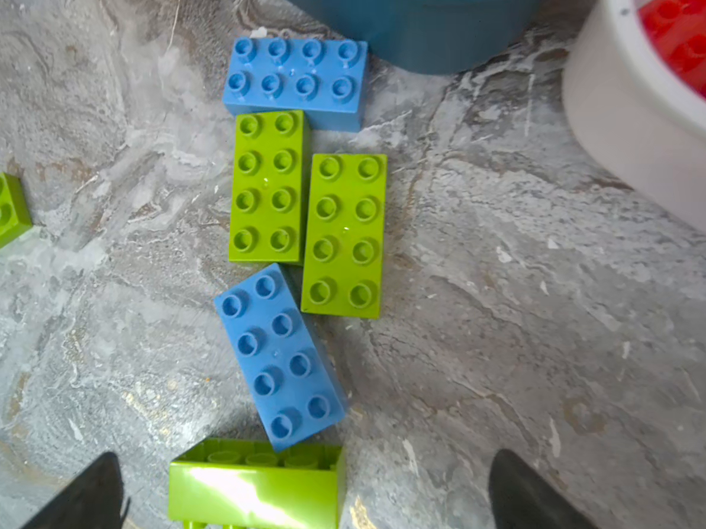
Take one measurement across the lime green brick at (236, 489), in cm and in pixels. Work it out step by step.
True size ≈ 6.5 cm
Opposite edges: (168, 486), (343, 495)
Size in pixels = √((343 - 168)² + (495 - 486)²) = 175 px
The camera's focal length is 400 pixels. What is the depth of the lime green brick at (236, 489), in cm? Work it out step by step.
Distance from the camera = focal length · true size / size in pixels = 400 · 6.5 / 175 = 14.9 cm
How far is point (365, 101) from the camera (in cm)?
18.3
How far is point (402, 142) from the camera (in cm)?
18.3
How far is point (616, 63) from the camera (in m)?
0.114
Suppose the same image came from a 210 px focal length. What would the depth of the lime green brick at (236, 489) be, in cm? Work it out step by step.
Distance from the camera = focal length · true size / size in pixels = 210 · 6.5 / 175 = 7.8 cm
